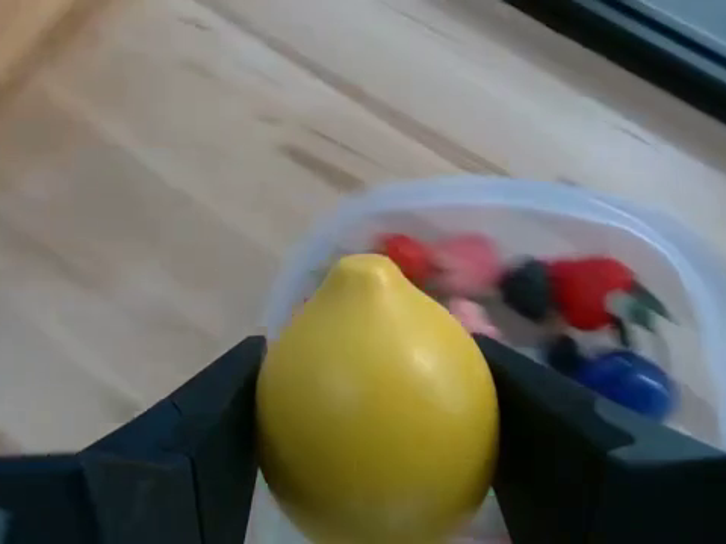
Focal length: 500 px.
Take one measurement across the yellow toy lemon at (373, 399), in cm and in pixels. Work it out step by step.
Real size ≈ 4.0 cm
Endpoints: (257, 399), (495, 399)
Size in the image = 495 − 257 = 238 px
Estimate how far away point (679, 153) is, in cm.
23.8
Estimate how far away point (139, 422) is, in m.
0.068
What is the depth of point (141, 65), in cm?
26.1
